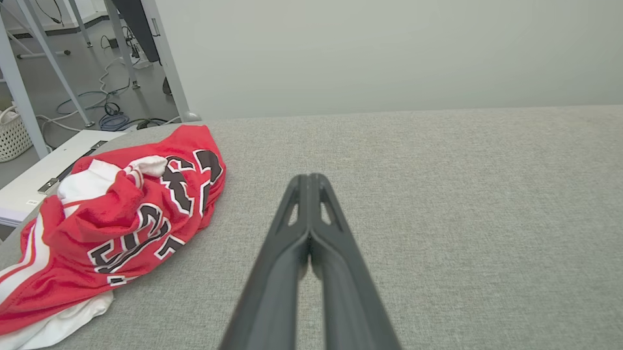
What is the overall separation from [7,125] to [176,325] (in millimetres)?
1277

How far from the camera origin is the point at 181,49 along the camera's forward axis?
0.640 meters

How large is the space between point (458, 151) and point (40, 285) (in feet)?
1.327

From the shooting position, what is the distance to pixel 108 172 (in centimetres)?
30.4

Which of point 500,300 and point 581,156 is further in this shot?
point 581,156

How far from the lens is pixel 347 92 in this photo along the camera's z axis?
68.7 cm

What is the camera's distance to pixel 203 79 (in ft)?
2.240

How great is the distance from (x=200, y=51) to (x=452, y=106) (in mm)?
554

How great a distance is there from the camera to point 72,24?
2298mm

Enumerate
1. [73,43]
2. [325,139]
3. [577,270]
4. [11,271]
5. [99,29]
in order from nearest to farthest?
1. [11,271]
2. [577,270]
3. [325,139]
4. [73,43]
5. [99,29]

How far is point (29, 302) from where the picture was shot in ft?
0.687

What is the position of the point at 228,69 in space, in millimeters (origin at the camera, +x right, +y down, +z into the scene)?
(-178, -228, 665)

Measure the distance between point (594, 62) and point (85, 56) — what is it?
2.496m

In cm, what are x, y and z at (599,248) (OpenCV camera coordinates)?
(22.8, 5.9, 25.5)

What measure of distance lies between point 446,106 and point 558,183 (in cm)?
42.1

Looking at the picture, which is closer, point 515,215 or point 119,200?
point 119,200

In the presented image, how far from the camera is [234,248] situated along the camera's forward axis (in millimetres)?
273

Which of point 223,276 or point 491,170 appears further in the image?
point 491,170

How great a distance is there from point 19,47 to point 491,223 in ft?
10.146

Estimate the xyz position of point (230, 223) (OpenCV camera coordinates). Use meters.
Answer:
(-0.076, 0.045, 0.296)

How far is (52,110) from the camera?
54.18 inches

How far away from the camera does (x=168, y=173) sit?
280mm

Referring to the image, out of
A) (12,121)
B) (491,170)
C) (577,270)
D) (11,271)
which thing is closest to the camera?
(11,271)
